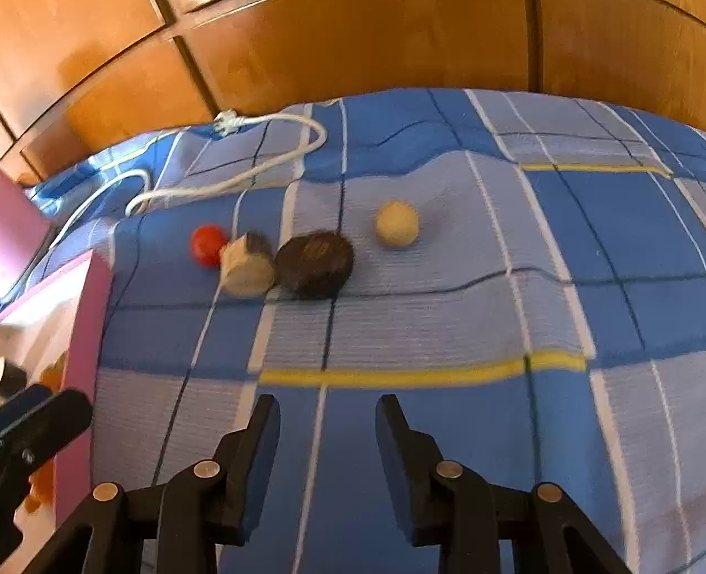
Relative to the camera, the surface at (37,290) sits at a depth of 21.6 centimetres.
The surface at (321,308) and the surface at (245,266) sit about 4.7 centimetres from each other.
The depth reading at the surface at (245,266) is 18.0 centimetres.
